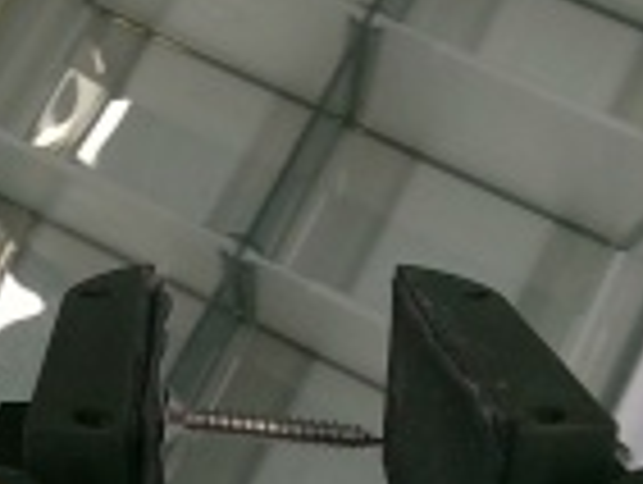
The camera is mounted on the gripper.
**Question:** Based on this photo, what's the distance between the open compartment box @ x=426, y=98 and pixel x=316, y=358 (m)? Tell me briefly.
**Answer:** Around 0.054 m, point to point.

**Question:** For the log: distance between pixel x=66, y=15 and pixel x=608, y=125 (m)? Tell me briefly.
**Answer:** 0.118 m or so.

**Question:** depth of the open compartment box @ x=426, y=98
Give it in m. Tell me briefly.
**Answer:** The open compartment box @ x=426, y=98 sits about 0.192 m away.

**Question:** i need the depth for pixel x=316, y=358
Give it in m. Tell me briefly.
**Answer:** 0.198 m, roughly.

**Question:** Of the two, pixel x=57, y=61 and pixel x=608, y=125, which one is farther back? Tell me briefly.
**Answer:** The more distant is pixel x=57, y=61.

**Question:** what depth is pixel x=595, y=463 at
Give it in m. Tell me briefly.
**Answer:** About 0.079 m.

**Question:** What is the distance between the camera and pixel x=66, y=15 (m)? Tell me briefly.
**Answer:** Maybe 0.220 m.

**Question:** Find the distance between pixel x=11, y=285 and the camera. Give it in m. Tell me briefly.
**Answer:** Around 0.200 m.

